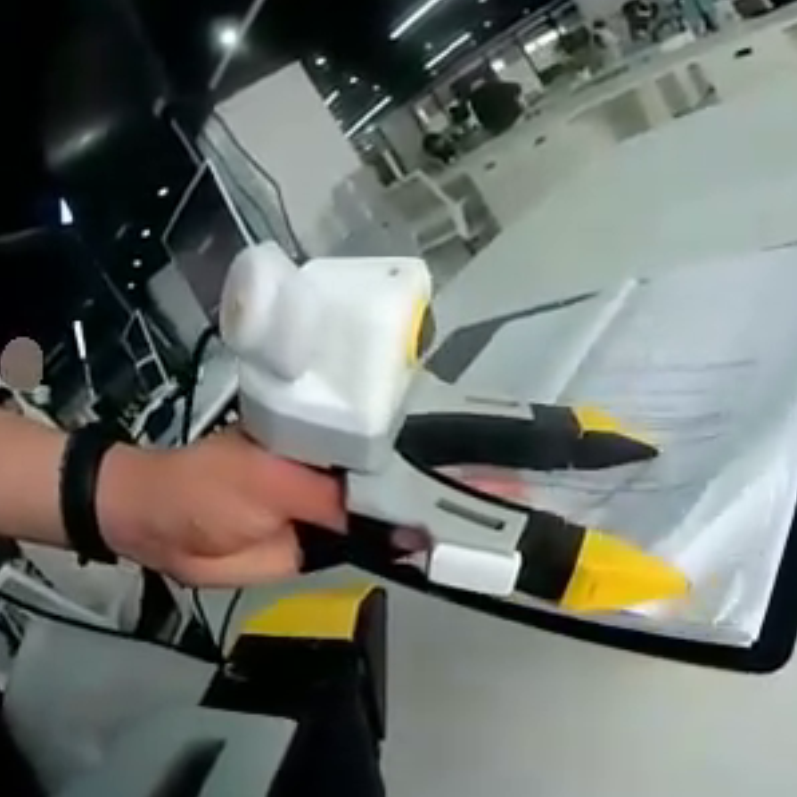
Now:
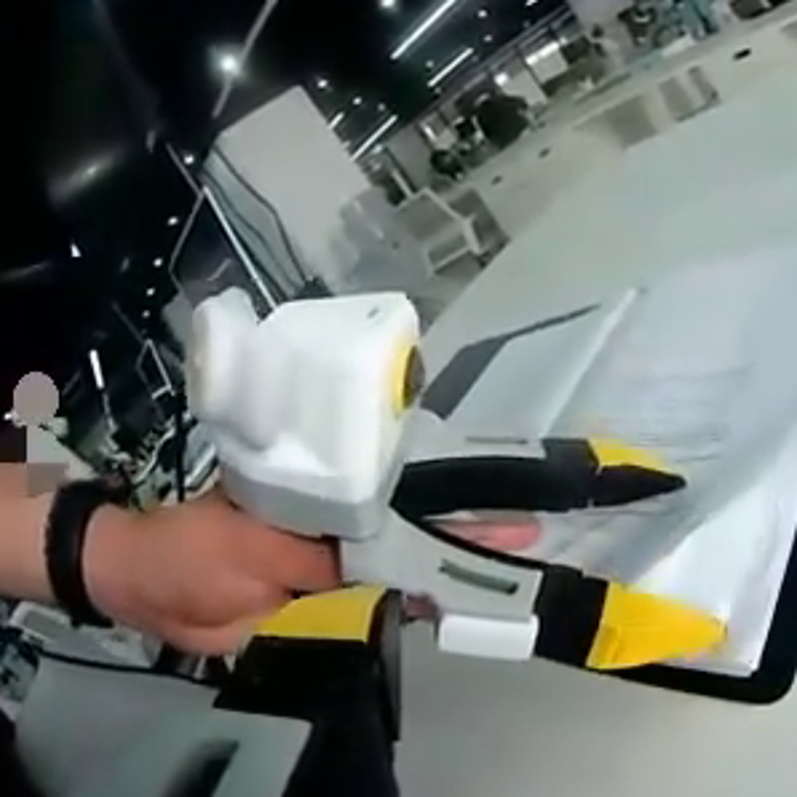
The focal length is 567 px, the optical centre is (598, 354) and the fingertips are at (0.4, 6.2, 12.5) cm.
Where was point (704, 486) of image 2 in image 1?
[701, 465]
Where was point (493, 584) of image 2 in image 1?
[482, 520]
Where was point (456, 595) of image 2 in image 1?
[448, 526]
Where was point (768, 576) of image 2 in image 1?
[767, 553]
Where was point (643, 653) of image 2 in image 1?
[619, 597]
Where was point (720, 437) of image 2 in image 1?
[719, 423]
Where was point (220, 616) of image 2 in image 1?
[227, 547]
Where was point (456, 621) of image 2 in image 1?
[446, 550]
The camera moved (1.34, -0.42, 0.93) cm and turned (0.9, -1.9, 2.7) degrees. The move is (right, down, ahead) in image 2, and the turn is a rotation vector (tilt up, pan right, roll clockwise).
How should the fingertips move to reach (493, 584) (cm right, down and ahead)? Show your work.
In image 1: (482, 520)
Lens distortion: too large to triangulate
Depth by eye: about 17.1 cm
Right of the camera: about -3.4 cm
Down from the camera: about 7.5 cm
Offset = (right, down, depth) - fingertips = (-3.4, 7.5, 17.1) - (0.4, 6.2, 12.5) = (-3.8, 1.3, 4.6) cm
Between the fingers? no
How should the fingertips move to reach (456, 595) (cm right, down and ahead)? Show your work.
In image 1: (448, 526)
Lens distortion: too large to triangulate
Depth by eye: about 16.4 cm
Right of the camera: about -4.5 cm
Down from the camera: about 7.6 cm
Offset = (right, down, depth) - fingertips = (-4.5, 7.6, 16.4) - (0.4, 6.2, 12.5) = (-4.9, 1.4, 3.9) cm
Between the fingers? no
